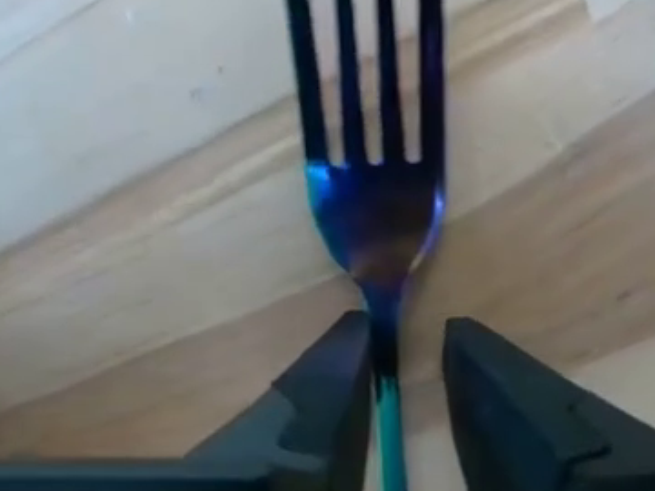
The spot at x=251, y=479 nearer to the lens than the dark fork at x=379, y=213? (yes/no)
Yes
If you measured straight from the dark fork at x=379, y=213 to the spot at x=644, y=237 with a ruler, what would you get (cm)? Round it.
Around 5 cm, point to point.
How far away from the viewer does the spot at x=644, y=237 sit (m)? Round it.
Maybe 0.11 m.
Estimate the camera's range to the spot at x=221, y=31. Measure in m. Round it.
0.11 m.
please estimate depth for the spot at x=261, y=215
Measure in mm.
Approximately 113 mm.
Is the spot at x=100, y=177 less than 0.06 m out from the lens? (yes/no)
No
